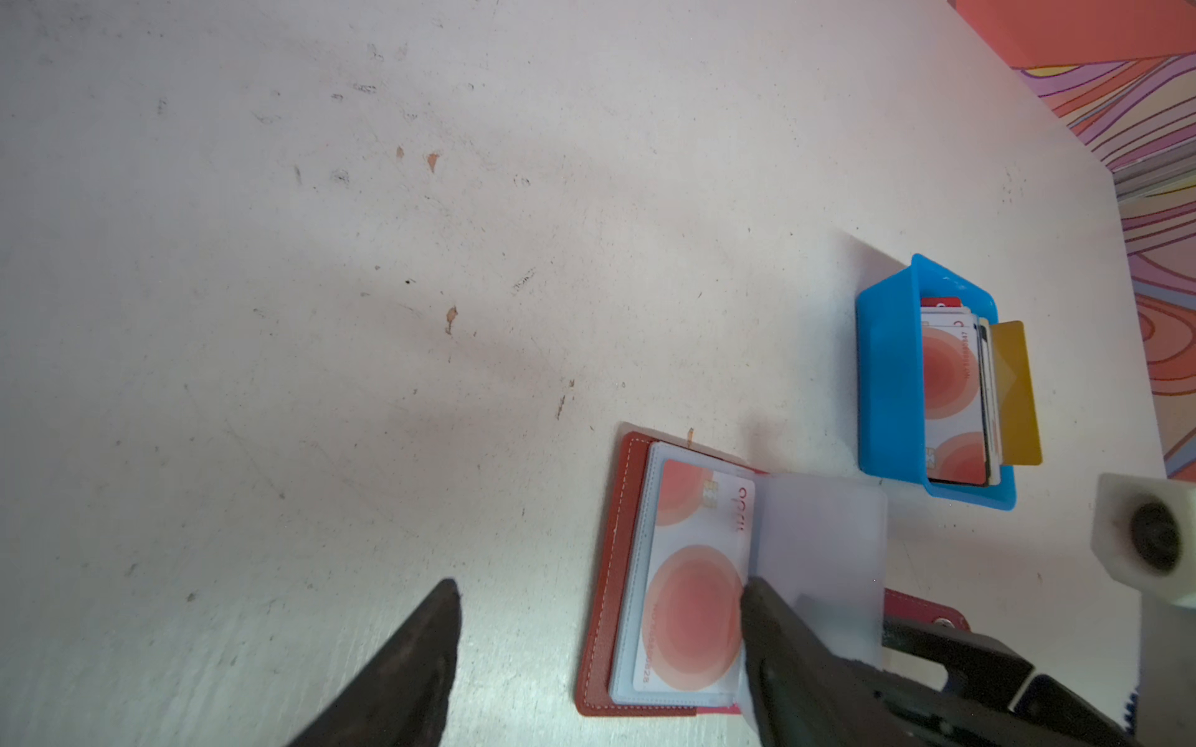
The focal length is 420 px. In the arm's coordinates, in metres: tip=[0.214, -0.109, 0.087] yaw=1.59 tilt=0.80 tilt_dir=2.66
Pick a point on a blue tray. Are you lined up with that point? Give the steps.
Blue tray: pixel (886, 304)
Going straight down, the gripper lands at: (508, 550)
Offset right in the image ≈ 0.220 m
Offset up in the image ≈ 0.118 m
Image right, in the arm's axes = (cos(yaw), sin(yaw)) = (cos(1.59), sin(1.59)) = (-0.019, 1.000)
Image up, in the arm's axes = (-sin(yaw), cos(yaw)) = (-1.000, -0.019)
Move = offset right × image right + offset up × image up = 0.220 × (-0.019, 1.000) + 0.118 × (-1.000, -0.019) = (-0.122, 0.218) m
Target = tip + move = (0.214, -0.109) + (-0.122, 0.218) = (0.092, 0.109) m
Distance to move = √((-0.122)² + 0.218²) = 0.250 m
Lined up (within 0.02 m)? 0.250 ≥ 0.02, so no
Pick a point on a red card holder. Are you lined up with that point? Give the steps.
Red card holder: pixel (592, 696)
Going straight down, the gripper lands at: (508, 550)
Offset right in the image ≈ 0.033 m
Offset up in the image ≈ -0.053 m
Image right, in the arm's axes = (cos(yaw), sin(yaw)) = (cos(1.59), sin(1.59)) = (-0.019, 1.000)
Image up, in the arm's axes = (-sin(yaw), cos(yaw)) = (-1.000, -0.019)
Move = offset right × image right + offset up × image up = 0.033 × (-0.019, 1.000) + (-0.053) × (-1.000, -0.019) = (0.052, 0.034) m
Target = tip + move = (0.214, -0.109) + (0.052, 0.034) = (0.266, -0.075) m
Distance to move = √(0.052² + 0.034²) = 0.062 m
Lined up (within 0.02 m)? 0.062 ≥ 0.02, so no
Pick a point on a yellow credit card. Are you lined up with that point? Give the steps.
Yellow credit card: pixel (1011, 359)
Going straight down, the gripper lands at: (508, 550)
Offset right in the image ≈ 0.297 m
Offset up in the image ≈ 0.087 m
Image right, in the arm's axes = (cos(yaw), sin(yaw)) = (cos(1.59), sin(1.59)) = (-0.019, 1.000)
Image up, in the arm's axes = (-sin(yaw), cos(yaw)) = (-1.000, -0.019)
Move = offset right × image right + offset up × image up = 0.297 × (-0.019, 1.000) + 0.087 × (-1.000, -0.019) = (-0.093, 0.295) m
Target = tip + move = (0.214, -0.109) + (-0.093, 0.295) = (0.121, 0.186) m
Distance to move = √((-0.093)² + 0.295²) = 0.309 m
Lined up (within 0.02 m)? 0.309 ≥ 0.02, so no
